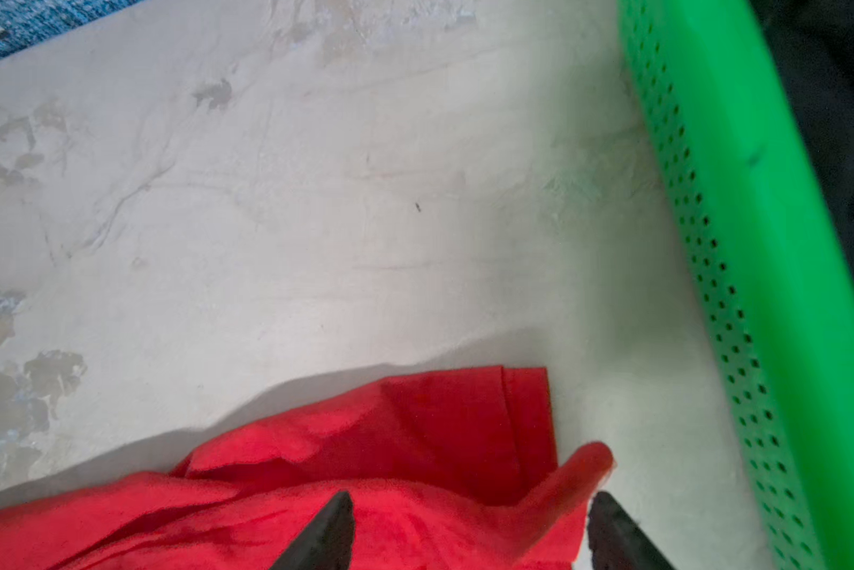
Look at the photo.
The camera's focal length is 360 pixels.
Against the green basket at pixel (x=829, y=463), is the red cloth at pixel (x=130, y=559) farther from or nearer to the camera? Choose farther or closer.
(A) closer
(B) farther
B
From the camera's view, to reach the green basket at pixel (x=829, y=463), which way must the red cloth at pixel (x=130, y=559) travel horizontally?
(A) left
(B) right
B
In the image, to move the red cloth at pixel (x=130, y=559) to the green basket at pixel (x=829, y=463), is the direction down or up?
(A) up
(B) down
A
